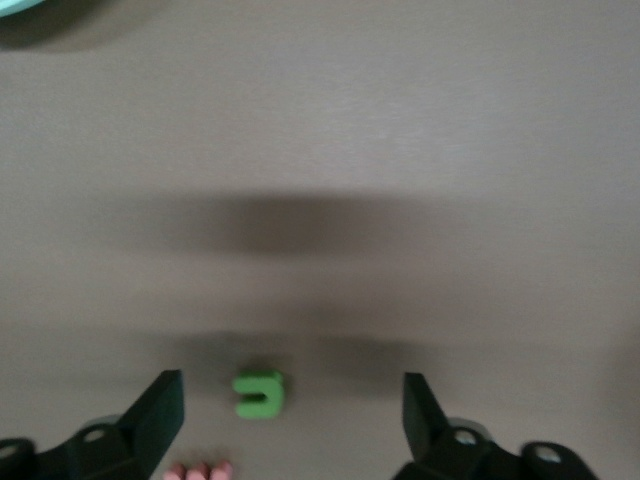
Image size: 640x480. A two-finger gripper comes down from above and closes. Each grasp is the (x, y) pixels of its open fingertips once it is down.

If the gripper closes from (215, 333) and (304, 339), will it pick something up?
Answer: No

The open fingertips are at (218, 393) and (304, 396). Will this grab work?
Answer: Yes

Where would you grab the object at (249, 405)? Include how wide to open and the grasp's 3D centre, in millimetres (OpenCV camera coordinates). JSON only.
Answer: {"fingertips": [[218, 391], [304, 390]], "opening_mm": 46, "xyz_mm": [-32, 79, 204]}

